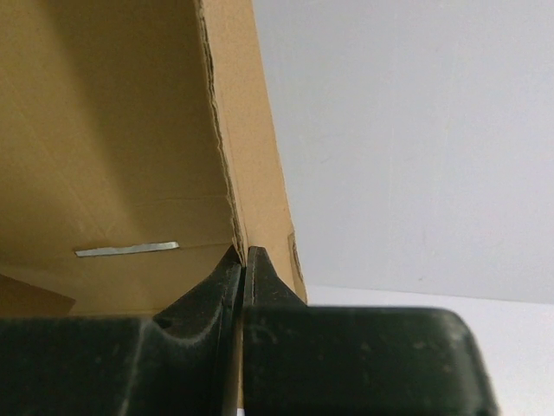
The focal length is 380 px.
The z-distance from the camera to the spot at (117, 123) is 174 millimeters.
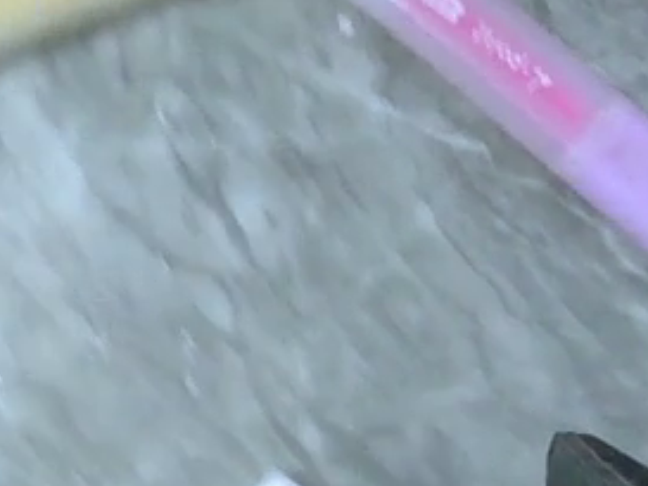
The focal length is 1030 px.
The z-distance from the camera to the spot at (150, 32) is 261 millimeters.
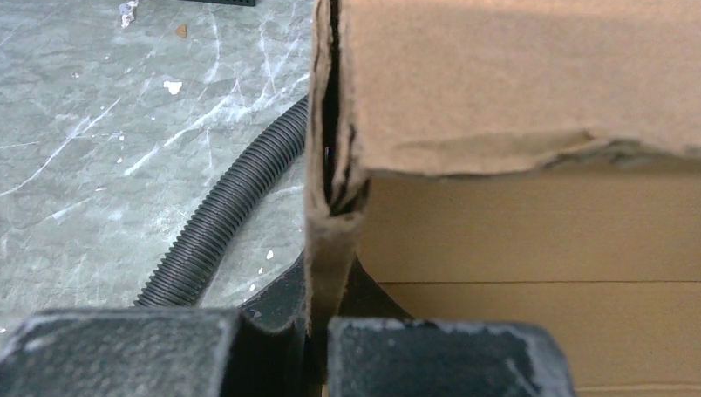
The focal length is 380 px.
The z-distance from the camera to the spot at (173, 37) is 270 millimeters.
